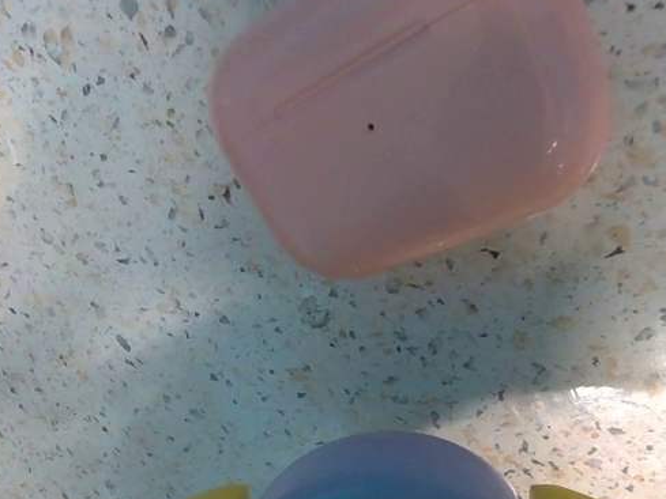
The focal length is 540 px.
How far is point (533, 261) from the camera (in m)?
0.10
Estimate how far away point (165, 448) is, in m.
0.17
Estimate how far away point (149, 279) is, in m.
0.13
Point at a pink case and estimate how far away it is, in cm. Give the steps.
Location: (397, 124)
Endpoints: (234, 167), (594, 42)
Size in pixels = √((594 − 234)² + (167 − 42)²) = 381 px
Actual size ≈ 5.7 cm
Distance from the camera = focal length × actual size ÷ size in pixels = 540 × 5.7 ÷ 381 = 8.1 cm
